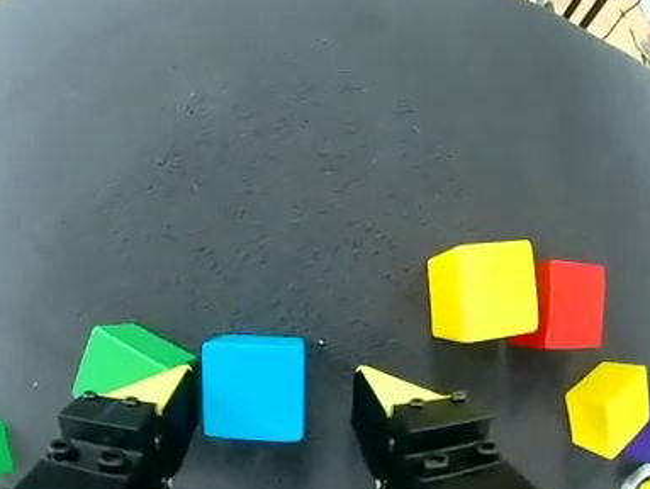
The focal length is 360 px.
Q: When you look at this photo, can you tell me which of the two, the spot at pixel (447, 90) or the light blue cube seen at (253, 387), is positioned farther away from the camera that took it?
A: The spot at pixel (447, 90), by depth.
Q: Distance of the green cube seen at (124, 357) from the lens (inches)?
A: About 3.8 in from the camera.
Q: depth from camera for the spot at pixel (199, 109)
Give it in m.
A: Estimated at 0.145 m.
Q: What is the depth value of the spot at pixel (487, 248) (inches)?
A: Close to 4.2 in.
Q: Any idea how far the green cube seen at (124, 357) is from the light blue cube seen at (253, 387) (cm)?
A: roughly 4.3 cm
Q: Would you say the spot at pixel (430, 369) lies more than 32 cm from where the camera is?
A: No
